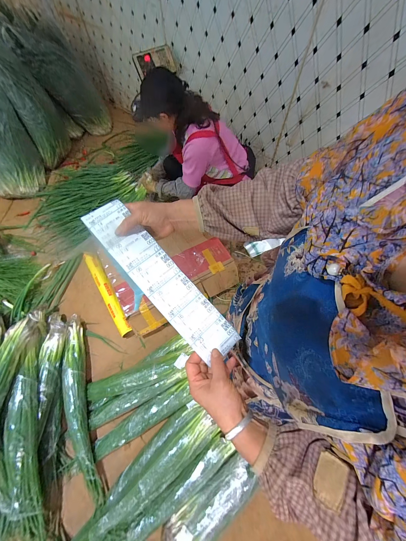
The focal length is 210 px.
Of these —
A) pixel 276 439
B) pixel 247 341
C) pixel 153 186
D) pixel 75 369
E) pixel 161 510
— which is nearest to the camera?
pixel 276 439

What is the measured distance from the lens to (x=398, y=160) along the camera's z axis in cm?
18.3

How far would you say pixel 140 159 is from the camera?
4.864 feet

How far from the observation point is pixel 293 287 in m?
0.236

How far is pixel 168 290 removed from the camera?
1.144ft

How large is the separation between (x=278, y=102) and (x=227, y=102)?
0.343 meters

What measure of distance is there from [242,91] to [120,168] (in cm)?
93.6

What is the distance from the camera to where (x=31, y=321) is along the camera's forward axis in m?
1.039

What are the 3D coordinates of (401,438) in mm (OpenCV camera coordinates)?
(133, 112, 141)

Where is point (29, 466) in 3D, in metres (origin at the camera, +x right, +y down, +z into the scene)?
(-0.668, 0.756, 0.808)

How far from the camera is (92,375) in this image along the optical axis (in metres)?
1.106

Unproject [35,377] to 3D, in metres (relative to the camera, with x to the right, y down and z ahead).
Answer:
(-0.757, 0.484, 0.951)

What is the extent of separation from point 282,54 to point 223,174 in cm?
61.5

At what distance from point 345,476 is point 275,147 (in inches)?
62.00

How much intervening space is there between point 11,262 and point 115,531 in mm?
1458

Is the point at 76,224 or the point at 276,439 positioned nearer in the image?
the point at 276,439

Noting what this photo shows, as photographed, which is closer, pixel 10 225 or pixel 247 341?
pixel 247 341

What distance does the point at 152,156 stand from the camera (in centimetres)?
147.8

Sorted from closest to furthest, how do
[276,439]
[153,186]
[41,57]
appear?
[276,439] < [153,186] < [41,57]

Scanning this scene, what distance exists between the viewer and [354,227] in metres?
0.203

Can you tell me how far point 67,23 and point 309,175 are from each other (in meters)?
2.803

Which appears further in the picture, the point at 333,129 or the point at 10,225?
the point at 10,225

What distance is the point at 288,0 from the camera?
883 mm
